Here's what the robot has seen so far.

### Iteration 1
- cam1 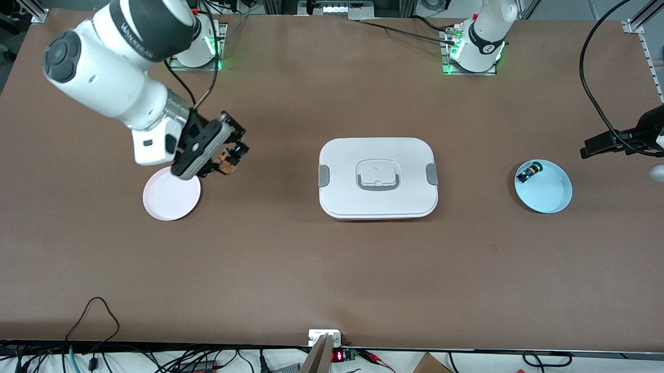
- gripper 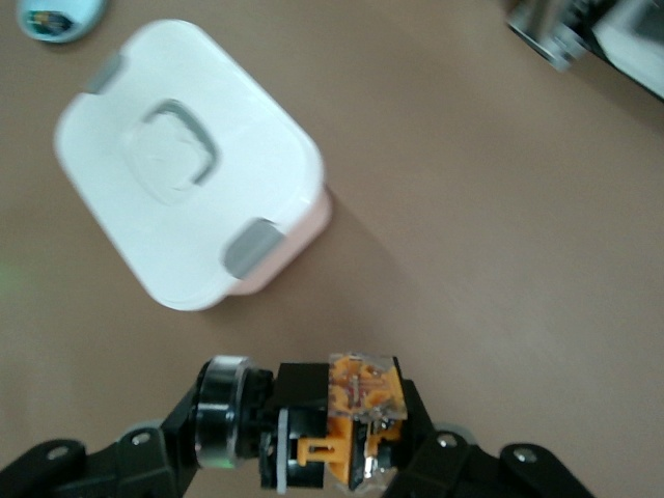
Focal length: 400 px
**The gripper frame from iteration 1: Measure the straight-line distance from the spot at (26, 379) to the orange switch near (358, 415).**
Around 73.9 centimeters.


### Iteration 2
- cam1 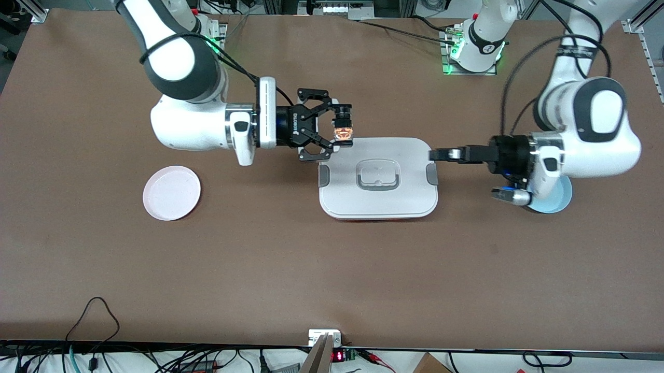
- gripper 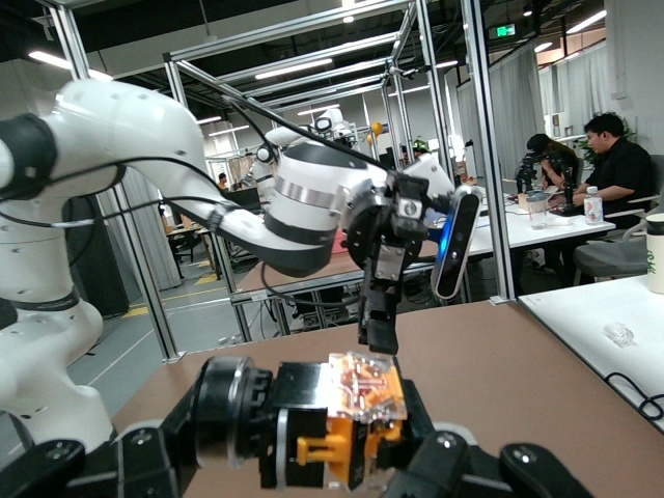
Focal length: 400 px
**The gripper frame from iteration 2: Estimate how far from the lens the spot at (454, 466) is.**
Around 10.0 centimeters.

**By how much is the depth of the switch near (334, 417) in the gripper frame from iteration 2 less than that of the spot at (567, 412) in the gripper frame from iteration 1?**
32.2 centimeters.

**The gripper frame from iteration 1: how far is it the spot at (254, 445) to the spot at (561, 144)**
Around 51.4 centimeters.

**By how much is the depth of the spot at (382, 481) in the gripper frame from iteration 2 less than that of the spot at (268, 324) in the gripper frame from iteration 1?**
42.2 centimeters.

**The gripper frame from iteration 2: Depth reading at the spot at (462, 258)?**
Around 34.1 centimeters.

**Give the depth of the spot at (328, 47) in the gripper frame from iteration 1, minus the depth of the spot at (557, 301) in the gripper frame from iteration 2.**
-61.6 centimeters.

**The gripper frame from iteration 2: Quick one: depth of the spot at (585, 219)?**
Around 208.1 centimeters.

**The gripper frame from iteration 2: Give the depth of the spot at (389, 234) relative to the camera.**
Around 34.9 centimeters.

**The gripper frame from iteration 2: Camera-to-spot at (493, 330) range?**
Around 111.6 centimeters.

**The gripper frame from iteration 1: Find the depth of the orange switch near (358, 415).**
Around 11.9 centimeters.

